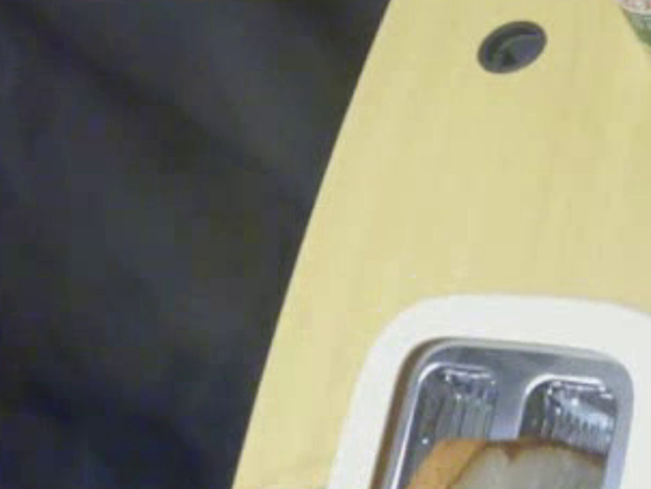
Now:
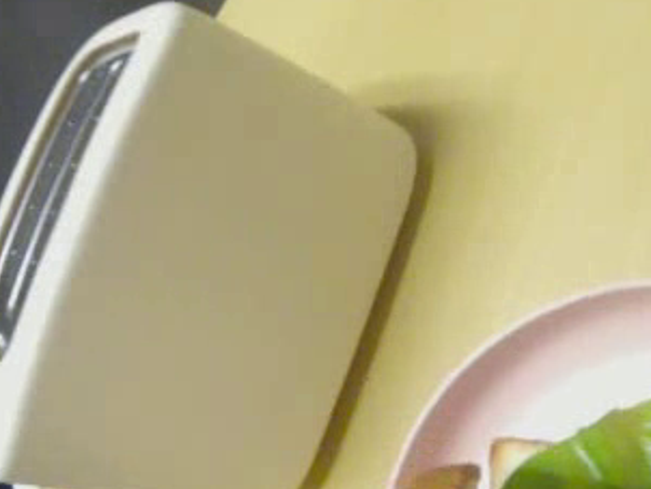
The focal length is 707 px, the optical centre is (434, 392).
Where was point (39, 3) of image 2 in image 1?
[69, 152]
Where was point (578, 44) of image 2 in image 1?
out of view
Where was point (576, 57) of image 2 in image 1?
out of view
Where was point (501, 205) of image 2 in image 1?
out of view
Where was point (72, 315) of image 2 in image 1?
out of view
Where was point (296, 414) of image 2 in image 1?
out of view
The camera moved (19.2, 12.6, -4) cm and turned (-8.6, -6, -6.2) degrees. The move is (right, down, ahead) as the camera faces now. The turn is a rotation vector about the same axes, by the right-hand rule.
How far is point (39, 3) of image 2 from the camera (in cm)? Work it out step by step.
In image 1: (69, 152)
Lens distortion: too large to triangulate
Estimated depth ~ 56.3 cm
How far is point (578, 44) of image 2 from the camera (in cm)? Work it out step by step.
In image 1: out of view, so can't triangulate
Estimated depth ~ 31.0 cm
